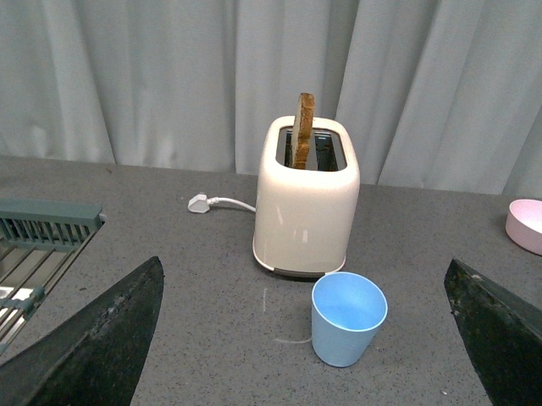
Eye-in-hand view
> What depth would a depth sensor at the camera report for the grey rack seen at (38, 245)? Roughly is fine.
60 centimetres
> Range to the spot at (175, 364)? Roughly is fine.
37 centimetres
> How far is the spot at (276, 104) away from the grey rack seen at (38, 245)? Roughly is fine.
51 centimetres
